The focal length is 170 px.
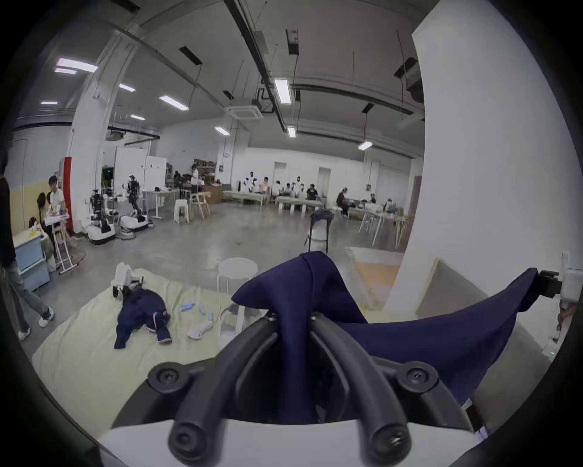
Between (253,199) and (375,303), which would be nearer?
(375,303)

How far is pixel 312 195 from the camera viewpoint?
7.346 metres

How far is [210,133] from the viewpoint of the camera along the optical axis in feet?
22.065

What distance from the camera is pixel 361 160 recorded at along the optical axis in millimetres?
7018

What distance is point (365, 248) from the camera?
3461 mm

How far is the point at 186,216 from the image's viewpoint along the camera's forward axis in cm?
366.9

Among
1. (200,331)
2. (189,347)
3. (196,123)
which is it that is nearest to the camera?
(189,347)

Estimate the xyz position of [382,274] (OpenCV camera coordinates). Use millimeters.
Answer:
(1379, 609, 2370)

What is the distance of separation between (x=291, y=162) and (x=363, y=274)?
6.169 m

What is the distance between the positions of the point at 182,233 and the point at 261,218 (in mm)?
2490

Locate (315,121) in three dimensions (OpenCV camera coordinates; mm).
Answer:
(1070, -5227, 6873)

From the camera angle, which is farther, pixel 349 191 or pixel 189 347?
pixel 349 191

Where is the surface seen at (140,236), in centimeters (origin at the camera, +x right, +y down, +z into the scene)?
(-289.0, 4.1, 247.3)

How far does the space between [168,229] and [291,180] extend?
5401 mm

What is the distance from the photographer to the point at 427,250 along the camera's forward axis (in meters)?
0.949

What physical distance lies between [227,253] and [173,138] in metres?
8.307

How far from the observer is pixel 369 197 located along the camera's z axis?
23.462ft

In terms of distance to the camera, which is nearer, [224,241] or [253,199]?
[224,241]

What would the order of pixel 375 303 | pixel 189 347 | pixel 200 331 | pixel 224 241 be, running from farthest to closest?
pixel 224 241 > pixel 375 303 > pixel 200 331 > pixel 189 347

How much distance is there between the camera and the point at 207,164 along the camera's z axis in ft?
22.988

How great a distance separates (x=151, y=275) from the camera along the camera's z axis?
87.3cm

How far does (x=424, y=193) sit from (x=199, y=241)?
125.04 inches

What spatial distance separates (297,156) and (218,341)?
7.609m
